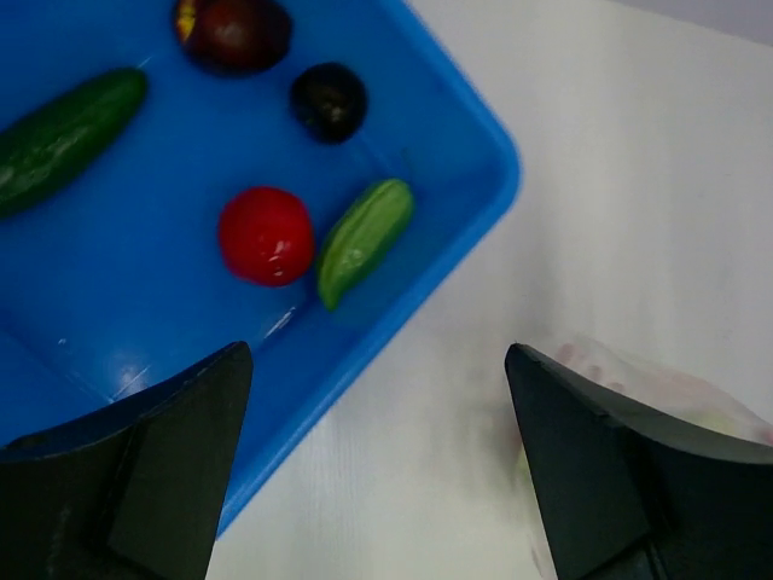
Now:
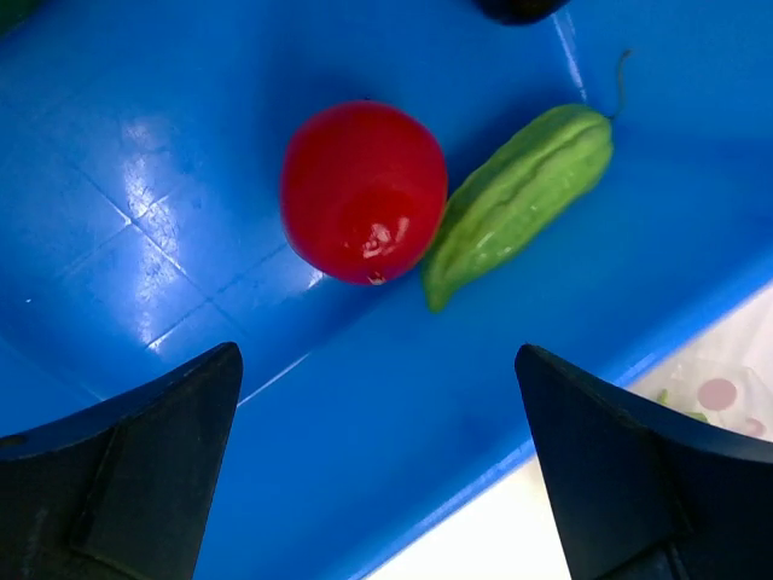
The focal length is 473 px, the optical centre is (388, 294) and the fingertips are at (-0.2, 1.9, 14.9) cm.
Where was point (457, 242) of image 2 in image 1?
[331, 259]
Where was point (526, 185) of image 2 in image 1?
[362, 219]
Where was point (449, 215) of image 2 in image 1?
[324, 247]
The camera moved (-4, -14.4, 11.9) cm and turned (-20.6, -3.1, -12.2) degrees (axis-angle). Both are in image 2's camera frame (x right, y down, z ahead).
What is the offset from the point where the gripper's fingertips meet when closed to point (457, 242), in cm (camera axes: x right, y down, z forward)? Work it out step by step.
In image 1: (331, 259)
Lens distortion: small
With the camera's turn undone = (331, 259) rotated by (20.6, 3.1, 12.2) degrees = (381, 67)
Shift in y = 67 − 242 = -175 px
Pixels from centre = 67 − 294 = -227 px
Depth = (focal length × move down − pixels from centre × move ahead) / shift = (473 × (-14.4) − (-227) × 11.9) / (-175) = (-6811.2 − (-2701.3)) / (-175) = -4109.9 / (-175) = 23.5 cm
Right of the camera = (x − centre x) × depth / focal length = (457 − 388) × 23.5 / 473 = 3.4 cm
Down from the camera = (y − centre y) × depth / focal length = (242 − 294) × 23.5 / 473 = -2.6 cm
From the fingertips = (right, down, depth) − fingertips = (3.4, -2.6, 23.5) − (-0.2, 1.9, 14.9) = (3.6, -4.5, 8.6) cm
Would closing now pinch that exact spot? no
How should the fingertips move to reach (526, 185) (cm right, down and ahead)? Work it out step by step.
In image 1: (362, 219)
Lens distortion: small
With the camera's turn undone = (362, 219) rotated by (20.6, 3.1, 12.2) degrees = (424, 25)
Shift in y = 25 − 185 = -160 px
Pixels from centre = 25 − 294 = -269 px
Depth = (focal length × move down − pixels from centre × move ahead) / shift = (473 × (-14.4) − (-269) × 11.9) / (-160) = (-6811.2 − (-3201.1)) / (-160) = -3610.1 / (-160) = 22.6 cm
Right of the camera = (x − centre x) × depth / focal length = (526 − 388) × 22.6 / 473 = 6.6 cm
Down from the camera = (y − centre y) × depth / focal length = (185 − 294) × 22.6 / 473 = -5.2 cm
From the fingertips = (right, down, depth) − fingertips = (6.6, -5.2, 22.6) − (-0.2, 1.9, 14.9) = (6.8, -7.1, 7.7) cm
Would closing now pinch that exact spot? no
